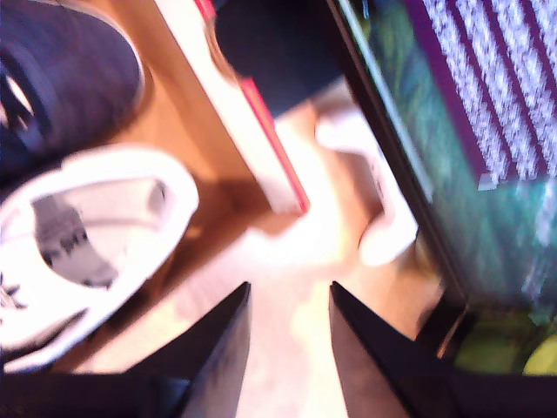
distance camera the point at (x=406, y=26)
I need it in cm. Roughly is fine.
The depth is 22 centimetres.
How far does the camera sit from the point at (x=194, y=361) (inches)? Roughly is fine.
Estimated at 3 inches.
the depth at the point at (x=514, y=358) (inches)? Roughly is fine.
It's roughly 13 inches from the lens.
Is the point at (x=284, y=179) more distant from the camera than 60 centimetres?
no
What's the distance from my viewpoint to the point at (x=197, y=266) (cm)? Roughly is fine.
About 31 centimetres from the camera.
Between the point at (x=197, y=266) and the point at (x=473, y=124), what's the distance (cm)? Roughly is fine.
Straight line: 22 centimetres.
